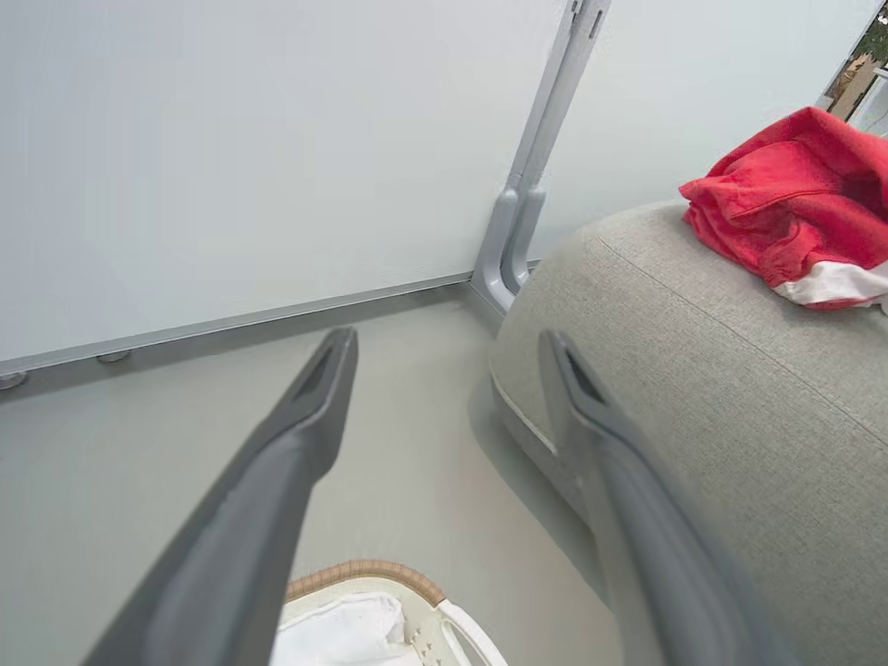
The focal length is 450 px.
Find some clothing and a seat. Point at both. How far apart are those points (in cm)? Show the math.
Clothing: at (850, 209), depth ≈ 33.4 cm
Seat: at (768, 434), depth ≈ 32.7 cm
Gap in the image plane ≈ 18.5 cm
Depth gap = 33.4 - 32.7 = 0.7 cm
Distance = √(gap in the image plane² + depth gap²) = √(18.5² + 0.7²) = 18.5 cm
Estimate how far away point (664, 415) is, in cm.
37.7
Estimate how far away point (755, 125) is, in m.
1.042
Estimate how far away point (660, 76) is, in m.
0.745
